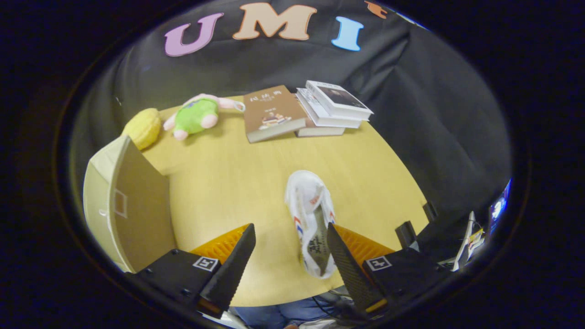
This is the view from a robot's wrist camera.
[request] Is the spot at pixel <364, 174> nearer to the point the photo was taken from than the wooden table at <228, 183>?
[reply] No.
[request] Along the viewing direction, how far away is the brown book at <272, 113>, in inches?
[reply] 15.5
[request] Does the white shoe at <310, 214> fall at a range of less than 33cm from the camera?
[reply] Yes.
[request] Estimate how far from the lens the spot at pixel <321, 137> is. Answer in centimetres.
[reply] 45.0
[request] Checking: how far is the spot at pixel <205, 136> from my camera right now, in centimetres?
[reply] 36.6
